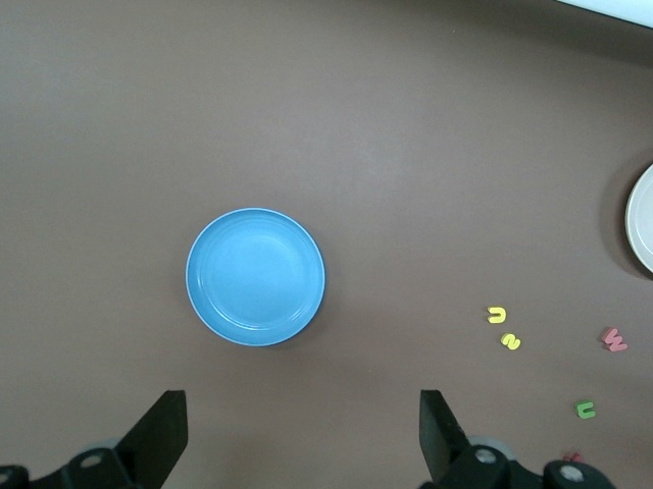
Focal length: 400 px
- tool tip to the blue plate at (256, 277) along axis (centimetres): 41.6
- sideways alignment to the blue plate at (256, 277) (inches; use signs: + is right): -3.8
